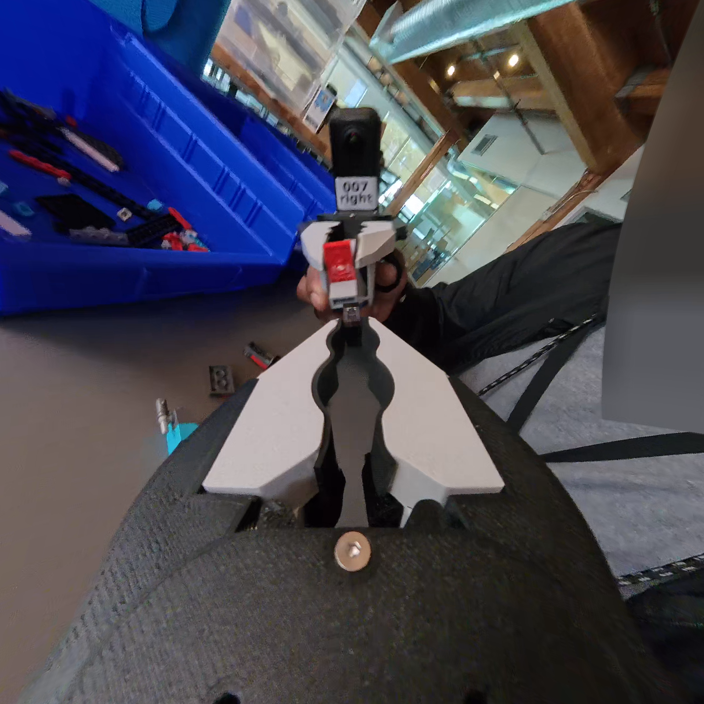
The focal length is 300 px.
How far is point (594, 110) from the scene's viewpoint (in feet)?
10.301

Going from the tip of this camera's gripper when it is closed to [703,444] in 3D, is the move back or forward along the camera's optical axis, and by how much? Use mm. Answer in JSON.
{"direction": "forward", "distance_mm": 60}

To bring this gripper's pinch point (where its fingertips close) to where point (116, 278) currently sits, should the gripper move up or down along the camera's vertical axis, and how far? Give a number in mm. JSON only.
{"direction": "up", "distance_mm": 23}

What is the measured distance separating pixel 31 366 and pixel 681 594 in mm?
408

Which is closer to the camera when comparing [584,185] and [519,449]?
[519,449]

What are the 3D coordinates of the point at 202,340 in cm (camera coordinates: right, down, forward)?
(-11.4, -0.8, 22.4)

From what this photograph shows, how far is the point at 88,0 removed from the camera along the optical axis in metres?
0.266

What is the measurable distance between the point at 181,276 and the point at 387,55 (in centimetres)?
660.0

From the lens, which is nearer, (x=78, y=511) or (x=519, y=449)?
(x=519, y=449)

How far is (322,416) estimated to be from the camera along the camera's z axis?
0.081 m

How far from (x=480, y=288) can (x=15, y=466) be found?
1.585 feet

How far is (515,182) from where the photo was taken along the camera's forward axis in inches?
178.63

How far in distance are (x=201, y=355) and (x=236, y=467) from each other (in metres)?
0.169

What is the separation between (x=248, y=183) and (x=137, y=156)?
137 millimetres

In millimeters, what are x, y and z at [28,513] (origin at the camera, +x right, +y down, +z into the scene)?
(-121, 60, 110)

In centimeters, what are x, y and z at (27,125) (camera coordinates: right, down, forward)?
(-27.6, -19.3, 25.2)

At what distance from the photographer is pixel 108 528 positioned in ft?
0.399

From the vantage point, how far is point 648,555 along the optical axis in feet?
0.702

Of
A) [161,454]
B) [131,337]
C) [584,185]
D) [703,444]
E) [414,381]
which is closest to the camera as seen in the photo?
[414,381]

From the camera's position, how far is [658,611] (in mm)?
203

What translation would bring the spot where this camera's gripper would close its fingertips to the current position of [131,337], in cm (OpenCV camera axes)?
(-14.0, 0.7, 3.5)

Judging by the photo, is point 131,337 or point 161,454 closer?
point 161,454

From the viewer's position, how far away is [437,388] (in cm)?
9.1

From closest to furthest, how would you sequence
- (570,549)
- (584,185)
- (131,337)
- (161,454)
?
1. (570,549)
2. (161,454)
3. (131,337)
4. (584,185)

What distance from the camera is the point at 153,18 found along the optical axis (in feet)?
1.126

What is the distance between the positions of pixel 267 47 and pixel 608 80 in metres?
3.791

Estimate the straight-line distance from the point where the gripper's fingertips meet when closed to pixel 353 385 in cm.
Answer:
18.0
